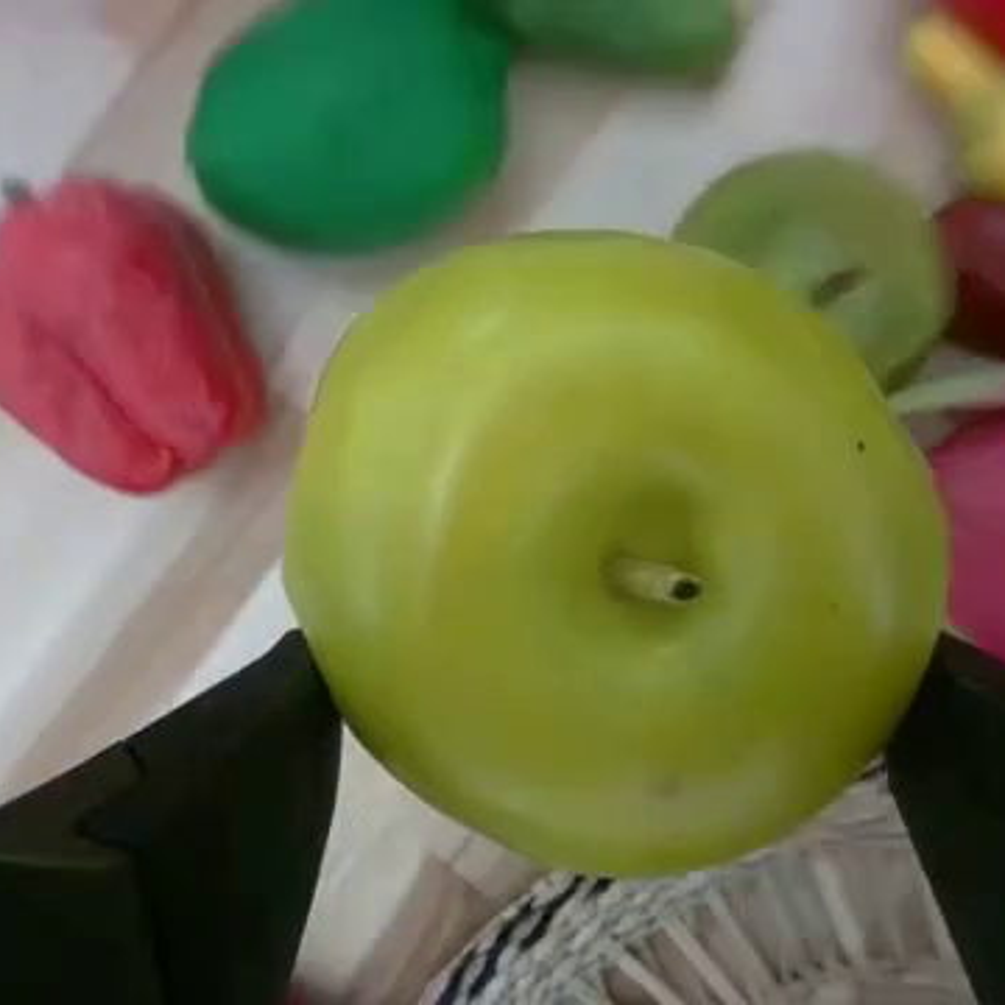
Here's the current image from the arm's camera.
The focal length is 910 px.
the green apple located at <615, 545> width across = 68mm
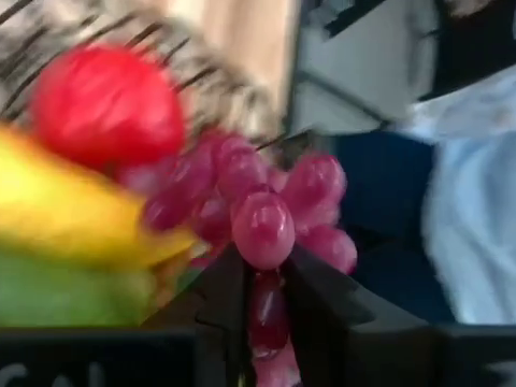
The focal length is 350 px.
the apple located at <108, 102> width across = 70mm
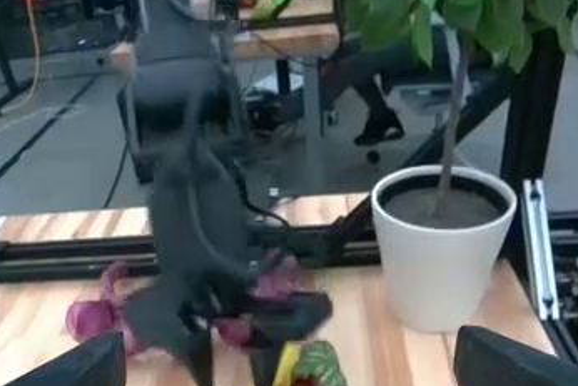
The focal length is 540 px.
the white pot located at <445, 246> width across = 122mm
